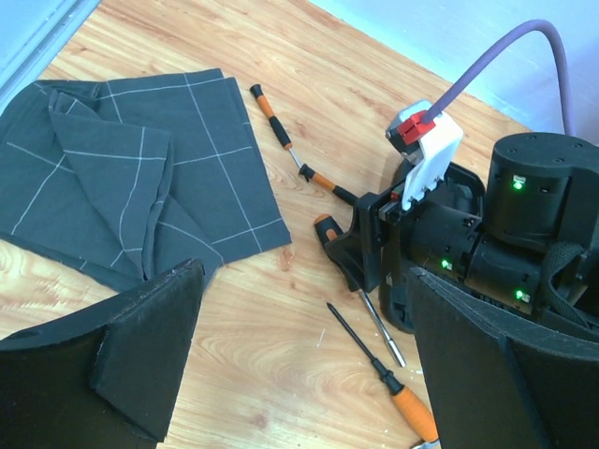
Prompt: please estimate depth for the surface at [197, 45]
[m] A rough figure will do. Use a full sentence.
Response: The surface at [197, 45] appears at a camera distance of 0.48 m.

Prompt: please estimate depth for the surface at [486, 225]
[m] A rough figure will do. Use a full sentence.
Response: The surface at [486, 225] appears at a camera distance of 0.26 m.

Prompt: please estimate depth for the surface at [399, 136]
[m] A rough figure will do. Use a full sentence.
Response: The surface at [399, 136] appears at a camera distance of 0.28 m.

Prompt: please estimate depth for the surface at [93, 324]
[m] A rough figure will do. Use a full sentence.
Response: The surface at [93, 324] appears at a camera distance of 0.08 m.

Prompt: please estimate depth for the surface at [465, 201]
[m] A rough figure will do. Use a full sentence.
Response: The surface at [465, 201] appears at a camera distance of 0.54 m.

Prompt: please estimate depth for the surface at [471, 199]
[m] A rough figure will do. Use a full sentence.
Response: The surface at [471, 199] appears at a camera distance of 0.54 m.

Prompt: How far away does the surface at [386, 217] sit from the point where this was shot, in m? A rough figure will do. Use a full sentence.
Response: The surface at [386, 217] has a depth from the camera of 0.29 m.

